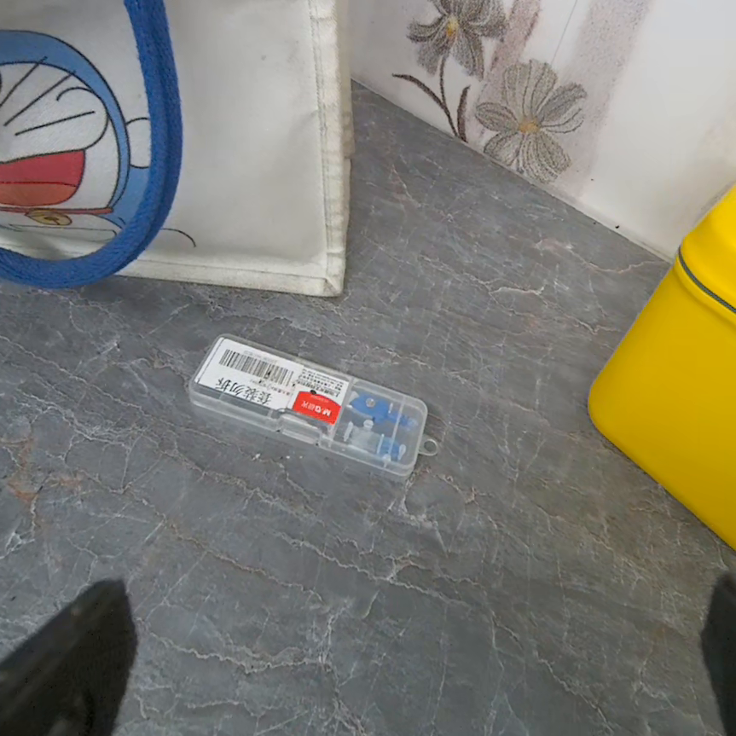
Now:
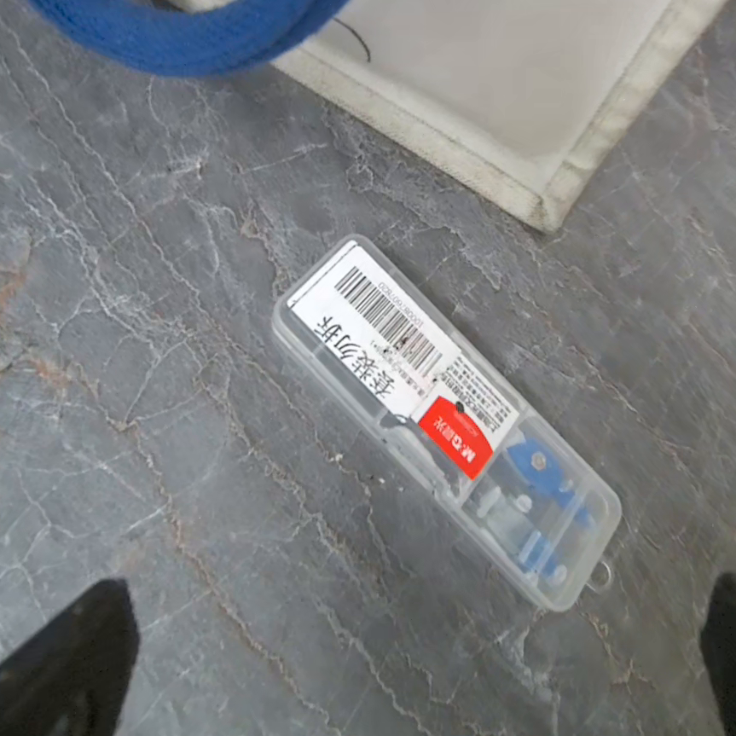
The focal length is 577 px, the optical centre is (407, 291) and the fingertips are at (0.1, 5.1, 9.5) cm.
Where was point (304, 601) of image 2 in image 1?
[265, 534]
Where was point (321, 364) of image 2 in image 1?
[226, 403]
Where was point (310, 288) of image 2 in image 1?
[205, 369]
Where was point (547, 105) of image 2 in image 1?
[298, 228]
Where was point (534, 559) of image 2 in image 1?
[385, 449]
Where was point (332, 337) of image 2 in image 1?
[226, 387]
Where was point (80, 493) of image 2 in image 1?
[108, 533]
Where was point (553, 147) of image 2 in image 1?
[317, 249]
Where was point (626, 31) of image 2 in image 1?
[311, 177]
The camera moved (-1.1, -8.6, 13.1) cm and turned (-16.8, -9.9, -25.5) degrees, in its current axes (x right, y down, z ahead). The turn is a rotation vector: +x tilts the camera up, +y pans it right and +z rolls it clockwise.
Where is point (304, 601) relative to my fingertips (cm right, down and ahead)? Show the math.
Same point in image 1: (265, 534)
Lens distortion: small
Corrected for the turn = (265, 534) rotated by (16.8, 9.9, 25.5) degrees = (324, 297)
Disparity in y = 297 - 601 = -304 px
Pixels from centre = 297 - 291 = 6 px
Depth = (focal length · move down - pixels from centre · move ahead) / disparity = (577 · (-8.6) - 6 · 13.1) / (-304) = (-4962.2 - 78.6) / (-304) = -5040.8 / (-304) = 16.6 cm
Right of the camera ≈ -3.0 cm
Down from the camera ≈ 8.3 cm
From the fingertips = (right, down, depth) - fingertips = (-3.0, 8.3, 16.6) - (0.1, 5.1, 9.5) = (-3.1, 3.2, 7.1) cm
Would the fingertips close on that exact spot? no
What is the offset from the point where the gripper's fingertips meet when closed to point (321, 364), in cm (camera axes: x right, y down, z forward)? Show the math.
Same point in image 1: (226, 403)
Lens distortion: small
Corrected for the turn = (226, 403) rotated by (16.8, 9.9, 25.5) degrees = (335, 172)
Disparity in y = 172 - 364 = -192 px
Pixels from centre = 172 - 291 = -119 px
Depth = (focal length · move down - pixels from centre · move ahead) / disparity = (577 · (-8.6) - (-119) · 13.1) / (-192) = (-4962.2 - (-1558.9)) / (-192) = -3403.3 / (-192) = 17.7 cm
Right of the camera = (x - centre x) · depth / focal length = (321 - 407) · 17.7 / 577 = -2.6 cm
Down from the camera = (y - centre y) · depth / focal length = (364 - 291) · 17.7 / 577 = 2.2 cm
From the fingertips = (right, down, depth) - fingertips = (-2.6, 2.2, 17.7) - (0.1, 5.1, 9.5) = (-2.7, -2.9, 8.2) cm
Would the fingertips close on that exact spot? no
